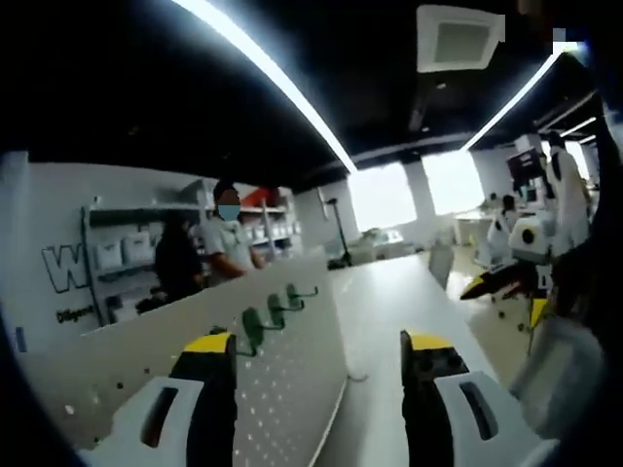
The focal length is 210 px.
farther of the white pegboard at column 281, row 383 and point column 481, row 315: point column 481, row 315
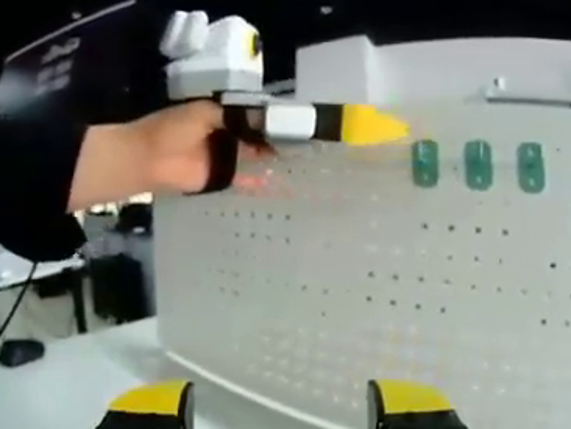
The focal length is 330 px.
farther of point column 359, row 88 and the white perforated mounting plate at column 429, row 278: point column 359, row 88
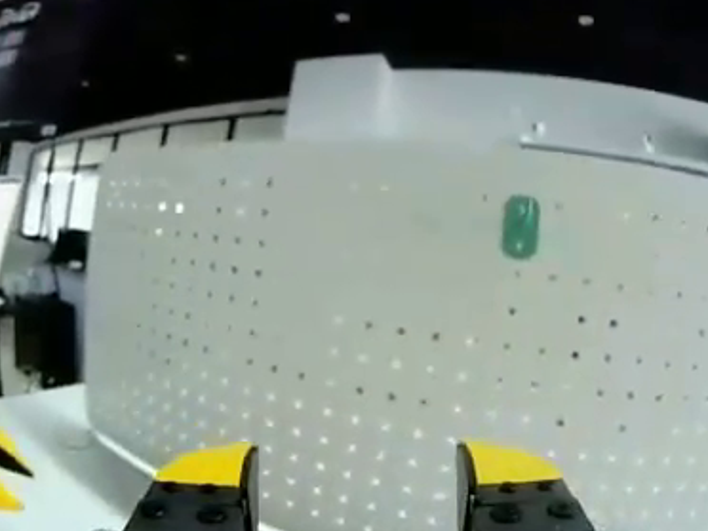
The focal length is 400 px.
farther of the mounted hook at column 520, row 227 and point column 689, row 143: point column 689, row 143
